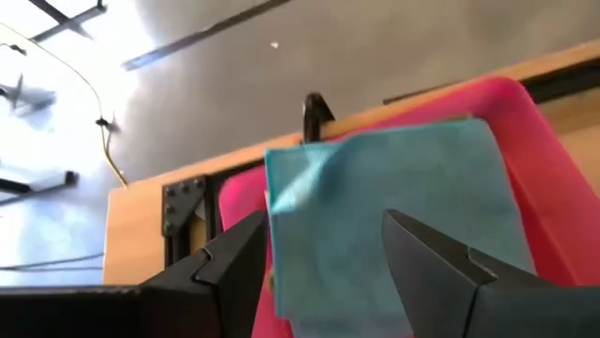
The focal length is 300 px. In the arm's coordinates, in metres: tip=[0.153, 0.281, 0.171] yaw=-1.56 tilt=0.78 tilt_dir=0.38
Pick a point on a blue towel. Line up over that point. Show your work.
Blue towel: at (412, 178)
Spot straight below the gripper: (376, 257)
Offset right in the picture ≈ 0.033 m
Offset up in the picture ≈ 0.055 m
Picture right, in the arm's axes = (cos(yaw), sin(yaw)) = (cos(-1.56), sin(-1.56)) = (0.011, -1.000)
Picture up, in the arm's axes = (-sin(yaw), cos(yaw)) = (1.000, 0.011)
Move = offset right * picture right + offset up * picture up = 0.033 * (0.011, -1.000) + 0.055 * (1.000, 0.011) = (0.055, -0.032) m
Target = tip + move = (0.153, 0.281) + (0.055, -0.032) = (0.208, 0.249) m
Length of the move = sqrt(0.055^2 + (-0.032)^2) = 0.064 m
Lined up before moving (within 0.02 m)? 0.064 >= 0.02, so no
